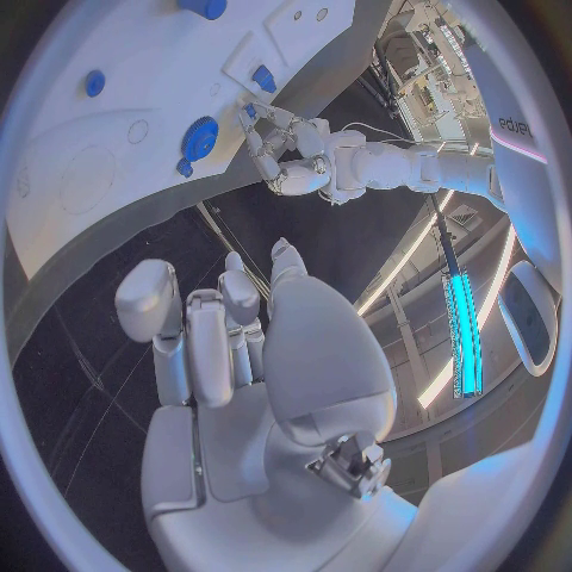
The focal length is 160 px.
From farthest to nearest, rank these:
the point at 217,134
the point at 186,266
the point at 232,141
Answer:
the point at 186,266, the point at 232,141, the point at 217,134

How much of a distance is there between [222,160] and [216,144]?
2.53 inches

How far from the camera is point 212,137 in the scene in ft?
0.608

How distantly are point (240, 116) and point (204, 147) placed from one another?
8.6cm

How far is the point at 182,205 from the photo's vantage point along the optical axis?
0.975 feet

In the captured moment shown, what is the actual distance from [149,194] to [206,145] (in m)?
0.105

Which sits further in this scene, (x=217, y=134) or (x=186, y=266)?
(x=186, y=266)

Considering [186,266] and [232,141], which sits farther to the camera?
[186,266]

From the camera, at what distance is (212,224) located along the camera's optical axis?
2.852 ft

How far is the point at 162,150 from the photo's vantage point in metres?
0.147

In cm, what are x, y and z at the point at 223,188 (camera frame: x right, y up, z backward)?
(-17.1, 23.0, -43.0)

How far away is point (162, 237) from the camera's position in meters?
0.588

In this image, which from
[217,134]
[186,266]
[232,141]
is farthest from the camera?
[186,266]

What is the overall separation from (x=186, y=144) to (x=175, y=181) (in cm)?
7.5

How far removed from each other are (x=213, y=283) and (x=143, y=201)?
66.3cm

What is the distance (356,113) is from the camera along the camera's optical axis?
1.745 ft

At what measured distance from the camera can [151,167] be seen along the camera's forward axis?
0.494ft

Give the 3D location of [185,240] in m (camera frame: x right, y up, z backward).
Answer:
(-0.468, 0.176, -0.696)

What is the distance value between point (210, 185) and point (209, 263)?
52.3 centimetres

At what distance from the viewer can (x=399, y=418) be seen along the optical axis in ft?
4.620

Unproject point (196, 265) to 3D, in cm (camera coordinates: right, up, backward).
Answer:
(-42.8, 8.0, -74.5)

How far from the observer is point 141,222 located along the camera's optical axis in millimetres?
201
